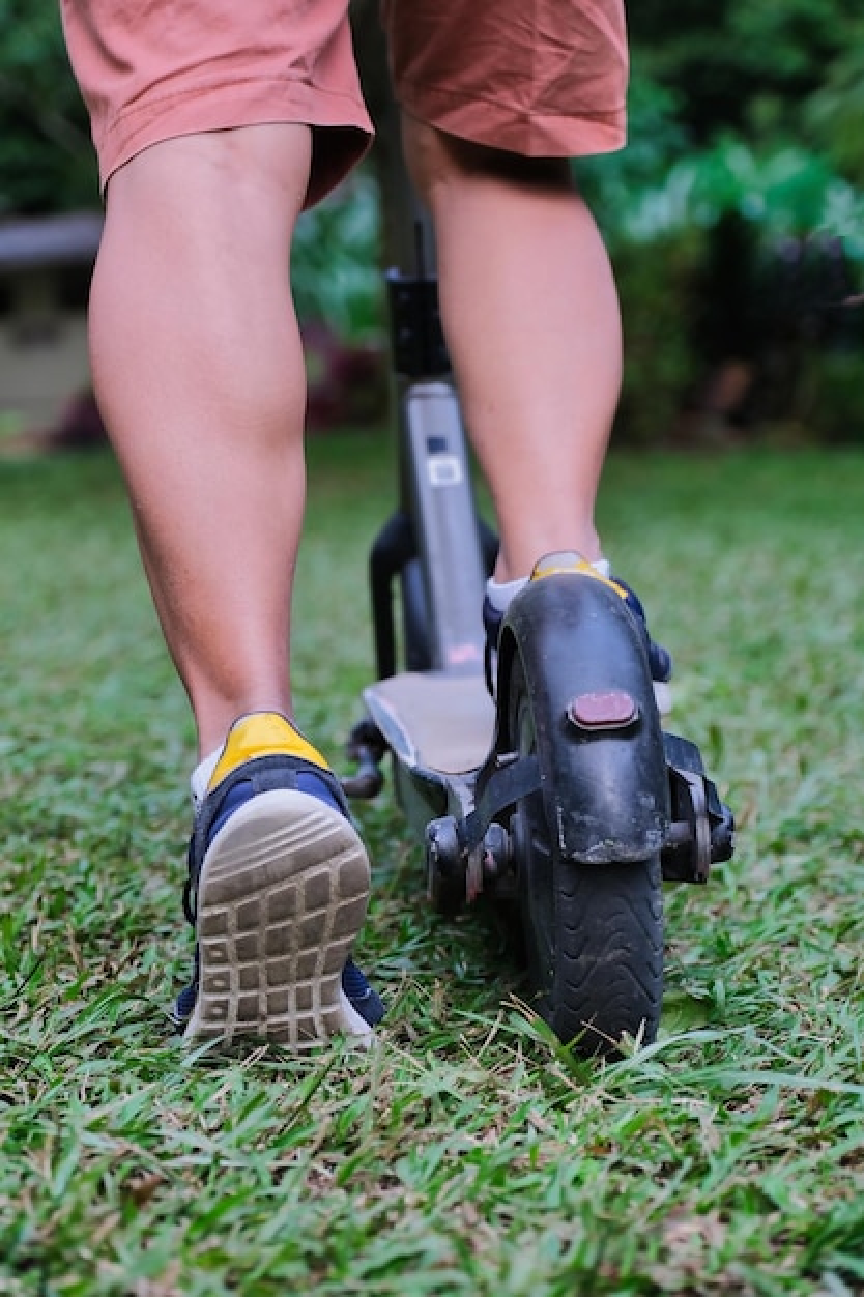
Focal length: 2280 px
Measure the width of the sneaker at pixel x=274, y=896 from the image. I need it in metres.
0.10 metres
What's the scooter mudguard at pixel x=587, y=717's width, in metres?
0.09 metres
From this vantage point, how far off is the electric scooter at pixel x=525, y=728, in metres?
1.33 metres
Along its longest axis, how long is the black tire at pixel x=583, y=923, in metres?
0.22 metres
